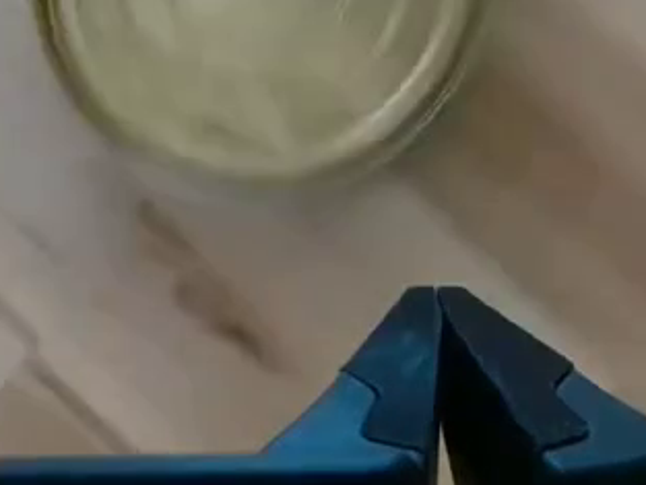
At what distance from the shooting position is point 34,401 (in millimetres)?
174

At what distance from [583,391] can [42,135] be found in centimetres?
14.1

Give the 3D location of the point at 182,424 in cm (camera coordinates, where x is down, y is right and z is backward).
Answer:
(4.3, -3.3, -16.6)

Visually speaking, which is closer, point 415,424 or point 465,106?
point 415,424

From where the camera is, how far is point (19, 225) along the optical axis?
16.9cm

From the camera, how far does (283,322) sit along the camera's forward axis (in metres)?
0.16

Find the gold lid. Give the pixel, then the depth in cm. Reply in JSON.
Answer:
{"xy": [263, 3], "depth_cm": 14.9}

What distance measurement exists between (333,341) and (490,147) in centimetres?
5.6

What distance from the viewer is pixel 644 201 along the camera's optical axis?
13.6cm

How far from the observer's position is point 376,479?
0.116ft

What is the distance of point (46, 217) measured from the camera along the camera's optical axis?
0.17m

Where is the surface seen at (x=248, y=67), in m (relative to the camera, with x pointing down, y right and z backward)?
(-0.040, -0.017, -0.152)

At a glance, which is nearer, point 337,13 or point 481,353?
point 481,353

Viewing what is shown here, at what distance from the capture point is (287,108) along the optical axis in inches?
5.94

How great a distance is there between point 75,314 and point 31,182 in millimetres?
34

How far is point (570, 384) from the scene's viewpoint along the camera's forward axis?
0.07 metres

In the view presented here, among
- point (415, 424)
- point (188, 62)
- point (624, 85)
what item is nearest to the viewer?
point (415, 424)

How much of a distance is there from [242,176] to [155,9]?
0.144 feet
